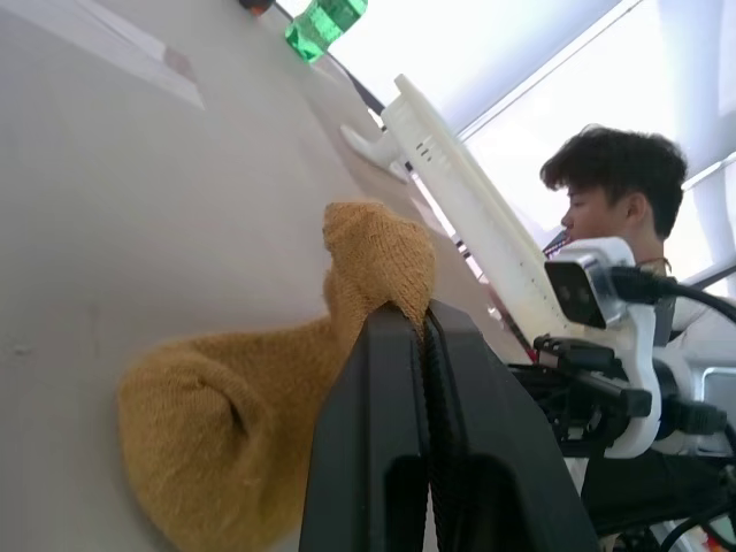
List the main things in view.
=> Gripper, brown cloth item, table, robot arm, person, green bottle
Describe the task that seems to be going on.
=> A robot gripper seems to be picking up or moving a piece of brown fabric on a table.
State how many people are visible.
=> One person
Kindly provide the distance between the surface at (220, 315) and the person at (611, 196). (in centimetres)
=> Between the surface at (220, 315) and the person at (611, 196), the distance is 82.7 cm.
